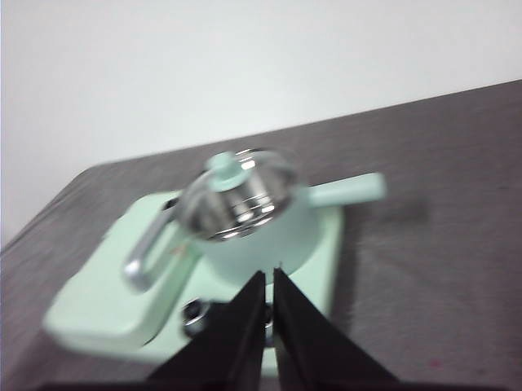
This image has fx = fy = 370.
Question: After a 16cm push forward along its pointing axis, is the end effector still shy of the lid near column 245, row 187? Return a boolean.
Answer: true

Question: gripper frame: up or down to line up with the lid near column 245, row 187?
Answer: down

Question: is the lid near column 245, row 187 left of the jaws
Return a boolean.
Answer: true

